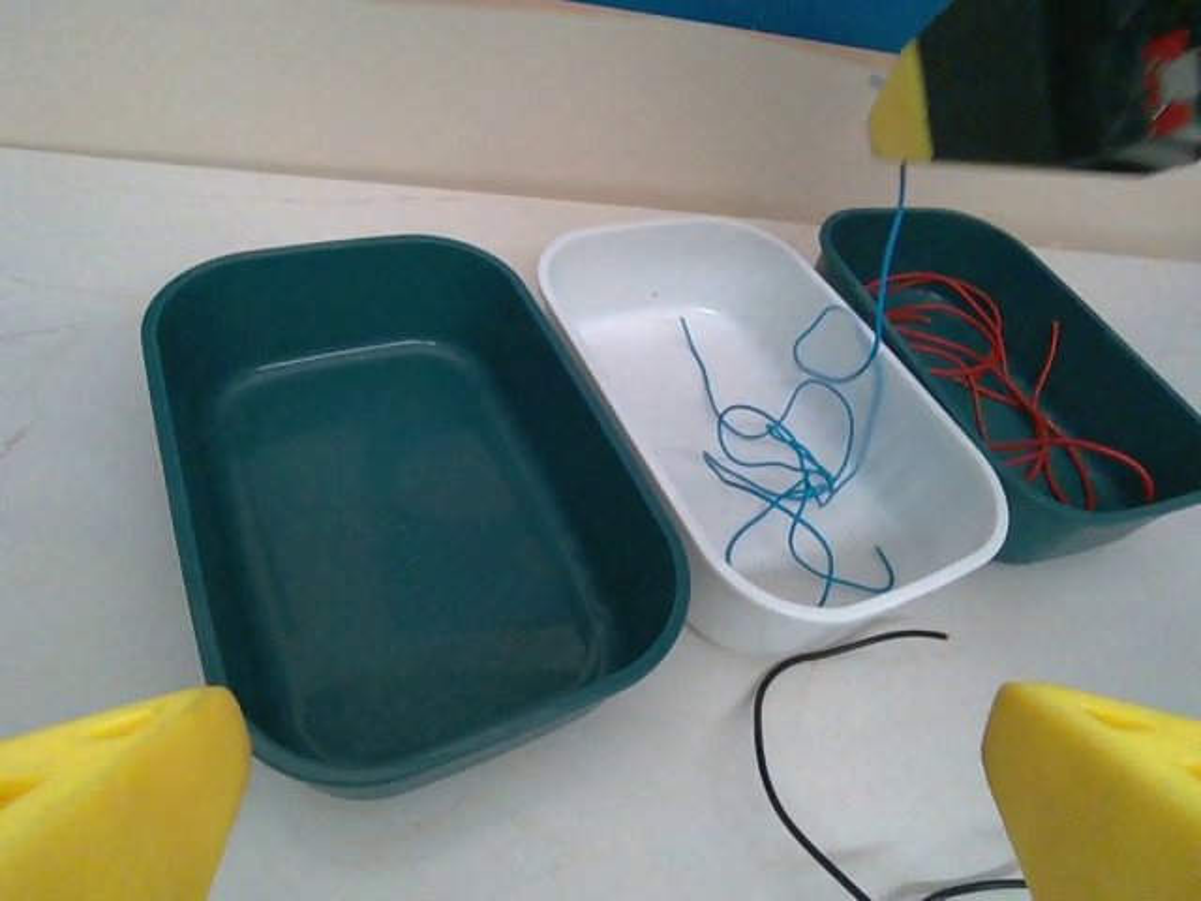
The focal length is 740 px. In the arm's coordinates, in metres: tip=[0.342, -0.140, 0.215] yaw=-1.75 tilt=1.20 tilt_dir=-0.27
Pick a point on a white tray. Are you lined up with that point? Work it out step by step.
White tray: at (924, 498)
Where the gripper would land if lowered straight down: below the picture
Error right in the picture ≈ 0.199 m
Error up in the picture ≈ 0.195 m
Picture right, in the arm's axes = (cos(yaw), sin(yaw)) = (cos(-1.75), sin(-1.75)) = (-0.178, -0.984)
Picture up, in the arm's axes = (-sin(yaw), cos(yaw)) = (0.984, -0.178)
Move = error right · picture right + error up · picture up = 0.199 · (-0.178, -0.984) + 0.195 · (0.984, -0.178) = (0.156, -0.231) m
Goal = tip + move = (0.342, -0.140) + (0.156, -0.231) = (0.498, -0.371) m
Length of the move = √(0.156² + (-0.231)²) = 0.279 m
Lined up (within 0.02 m)? 0.279 ≥ 0.02, so no
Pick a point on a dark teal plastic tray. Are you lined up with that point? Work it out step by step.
Dark teal plastic tray: at (432, 554)
Where the gripper would land if lowered straight down: below the picture
Error right in the picture ≈ -0.037 m
Error up in the picture ≈ 0.147 m
Picture right, in the arm's axes = (cos(yaw), sin(yaw)) = (cos(-1.75), sin(-1.75)) = (-0.178, -0.984)
Picture up, in the arm's axes = (-sin(yaw), cos(yaw)) = (0.984, -0.178)
Move = error right · picture right + error up · picture up = -0.037 · (-0.178, -0.984) + 0.147 · (0.984, -0.178) = (0.151, 0.010) m
Goal = tip + move = (0.342, -0.140) + (0.151, 0.010) = (0.493, -0.130) m
Length of the move = √(0.151² + 0.010²) = 0.151 m
Lined up (within 0.02 m)? 0.151 ≥ 0.02, so no
